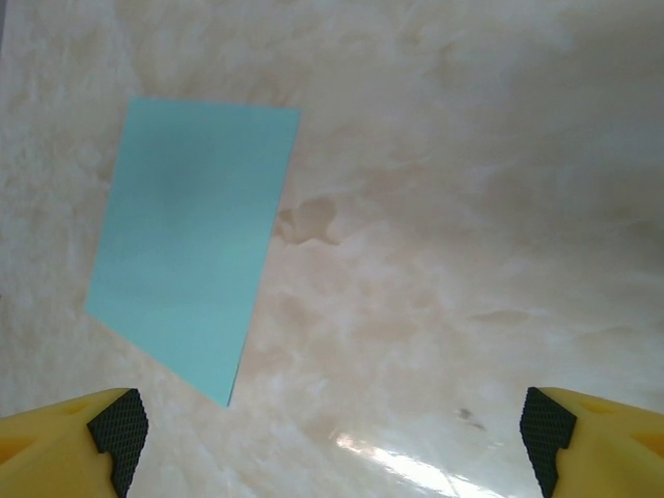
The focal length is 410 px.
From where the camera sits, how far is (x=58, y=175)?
0.40 m

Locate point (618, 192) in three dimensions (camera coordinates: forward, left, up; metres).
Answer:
(0.155, -0.110, 0.023)

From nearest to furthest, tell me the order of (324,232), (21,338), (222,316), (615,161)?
(615,161), (324,232), (222,316), (21,338)

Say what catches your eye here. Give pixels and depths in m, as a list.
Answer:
- sheet (192, 259): 0.284 m

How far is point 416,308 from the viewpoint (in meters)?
0.20

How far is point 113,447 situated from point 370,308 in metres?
0.14

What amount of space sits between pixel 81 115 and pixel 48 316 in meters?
0.20

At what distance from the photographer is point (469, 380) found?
180 mm

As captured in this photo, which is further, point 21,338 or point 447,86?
point 21,338

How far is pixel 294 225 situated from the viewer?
238 millimetres

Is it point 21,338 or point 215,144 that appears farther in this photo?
point 21,338

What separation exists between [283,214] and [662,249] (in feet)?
0.59

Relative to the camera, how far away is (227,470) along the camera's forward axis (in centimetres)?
25.3

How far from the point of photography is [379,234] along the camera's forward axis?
0.684 ft

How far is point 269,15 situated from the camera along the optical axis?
26.1 cm

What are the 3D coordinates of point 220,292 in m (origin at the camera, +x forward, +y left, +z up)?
(0.267, 0.073, -0.025)

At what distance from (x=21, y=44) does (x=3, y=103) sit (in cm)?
7.5

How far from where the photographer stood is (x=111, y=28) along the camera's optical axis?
0.37 m
